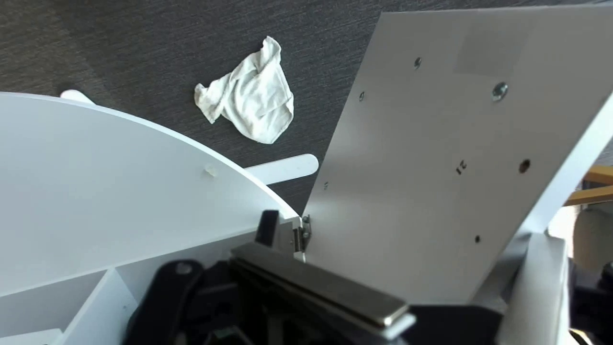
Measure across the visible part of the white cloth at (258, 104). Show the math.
Actual size ≈ 26.7 cm
Endpoints: (234, 69), (279, 135)
Apparent size = sqrt((279 - 234)^2 + (135 - 69)^2) = 80 px
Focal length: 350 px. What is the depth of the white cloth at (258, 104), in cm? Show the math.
Depth = focal length * actual size / apparent size = 350 * 26.7 / 80 = 116.8 cm
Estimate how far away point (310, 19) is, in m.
1.103
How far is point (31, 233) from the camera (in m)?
0.505
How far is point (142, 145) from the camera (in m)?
0.466
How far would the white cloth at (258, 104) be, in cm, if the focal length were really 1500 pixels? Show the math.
Depth = focal length * actual size / apparent size = 1500 * 26.7 / 80 = 500.6 cm
